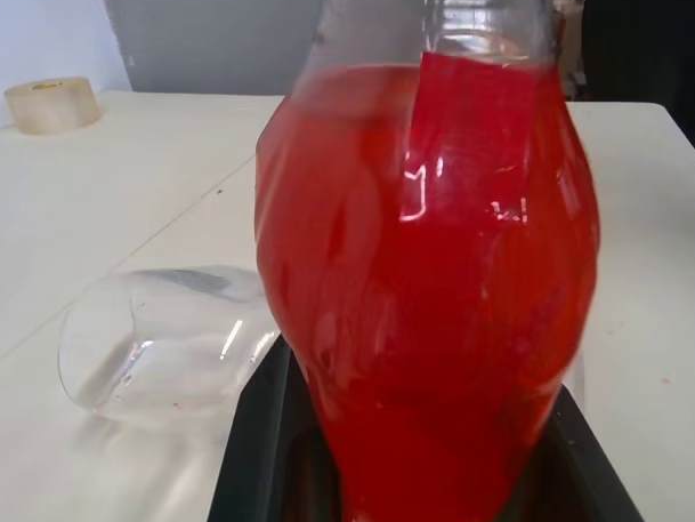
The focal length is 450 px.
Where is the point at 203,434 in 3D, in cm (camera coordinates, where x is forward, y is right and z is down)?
(19.0, -6.1, 7.4)

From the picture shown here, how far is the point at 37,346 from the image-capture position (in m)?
0.239

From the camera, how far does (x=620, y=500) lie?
5.6cm

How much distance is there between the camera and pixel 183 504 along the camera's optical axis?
16.8 centimetres

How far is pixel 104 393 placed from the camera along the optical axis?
0.210 metres

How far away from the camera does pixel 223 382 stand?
0.208 m

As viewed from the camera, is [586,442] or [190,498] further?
[190,498]

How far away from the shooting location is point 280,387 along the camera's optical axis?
66 millimetres

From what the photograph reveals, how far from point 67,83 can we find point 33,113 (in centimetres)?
5.4

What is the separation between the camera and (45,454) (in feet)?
0.618

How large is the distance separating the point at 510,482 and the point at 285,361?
0.121 feet

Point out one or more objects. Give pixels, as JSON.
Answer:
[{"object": "wine glass", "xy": [166, 339]}, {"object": "drink", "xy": [439, 290]}]

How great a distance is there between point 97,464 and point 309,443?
167 mm

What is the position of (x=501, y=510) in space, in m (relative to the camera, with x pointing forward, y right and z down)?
(0.064, 0.022, 0.036)

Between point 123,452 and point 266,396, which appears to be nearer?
point 266,396

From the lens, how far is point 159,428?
7.63 inches

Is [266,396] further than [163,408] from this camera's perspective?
No

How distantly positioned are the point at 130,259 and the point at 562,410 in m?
0.301
